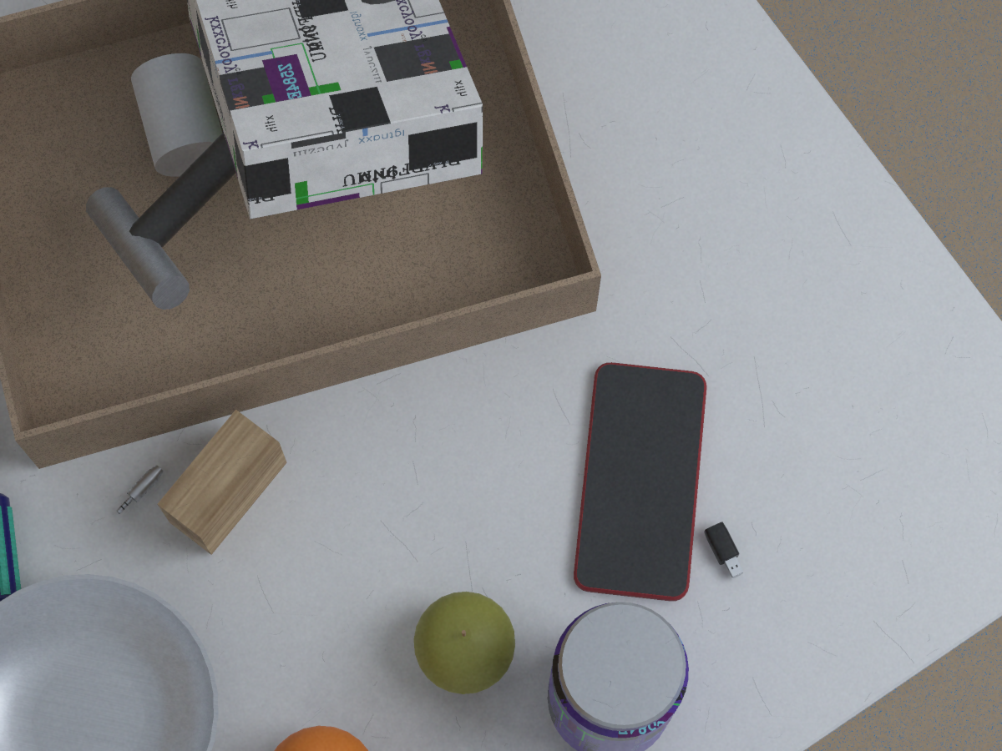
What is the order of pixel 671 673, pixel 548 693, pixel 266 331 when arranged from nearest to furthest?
pixel 671 673 < pixel 548 693 < pixel 266 331

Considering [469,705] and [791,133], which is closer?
[469,705]

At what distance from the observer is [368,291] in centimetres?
147.5

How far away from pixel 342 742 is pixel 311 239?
0.365 m

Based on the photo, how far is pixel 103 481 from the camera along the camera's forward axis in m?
1.438

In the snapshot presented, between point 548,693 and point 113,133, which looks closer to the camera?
point 548,693

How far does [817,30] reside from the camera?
2.429 metres

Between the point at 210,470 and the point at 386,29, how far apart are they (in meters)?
0.311

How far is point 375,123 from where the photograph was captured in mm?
1315

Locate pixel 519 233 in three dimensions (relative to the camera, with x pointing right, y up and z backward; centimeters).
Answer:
(1.3, 10.1, -148.9)

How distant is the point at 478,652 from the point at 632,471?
0.577ft

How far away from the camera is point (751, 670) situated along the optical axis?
55.21 inches

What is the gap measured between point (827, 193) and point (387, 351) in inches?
13.37

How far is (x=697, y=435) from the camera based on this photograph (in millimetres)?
1441

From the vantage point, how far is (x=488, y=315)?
1412 millimetres

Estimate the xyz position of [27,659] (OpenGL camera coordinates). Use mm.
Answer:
(-314, -189, -1394)

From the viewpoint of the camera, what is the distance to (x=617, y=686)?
1253 mm
